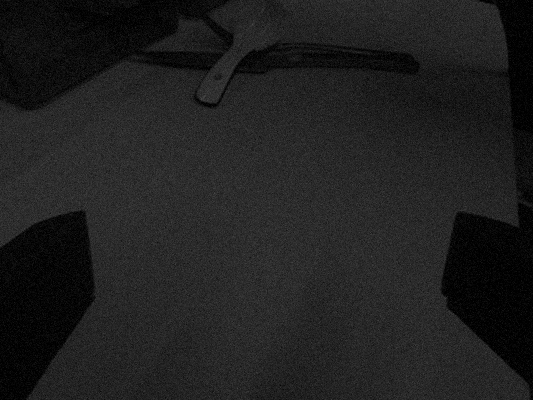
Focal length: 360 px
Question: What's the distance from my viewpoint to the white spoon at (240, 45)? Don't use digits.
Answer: Twenty-six centimetres

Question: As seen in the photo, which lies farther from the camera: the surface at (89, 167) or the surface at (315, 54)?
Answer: The surface at (315, 54)

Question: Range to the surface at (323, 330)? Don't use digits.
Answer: Fourteen centimetres

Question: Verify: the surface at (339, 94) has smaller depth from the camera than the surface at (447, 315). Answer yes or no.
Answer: No

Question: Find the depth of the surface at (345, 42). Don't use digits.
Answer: Thirty-three centimetres

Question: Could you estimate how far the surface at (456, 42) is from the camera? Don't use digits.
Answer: Thirty-seven centimetres

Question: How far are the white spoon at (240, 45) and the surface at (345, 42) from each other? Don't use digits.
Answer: Twelve centimetres

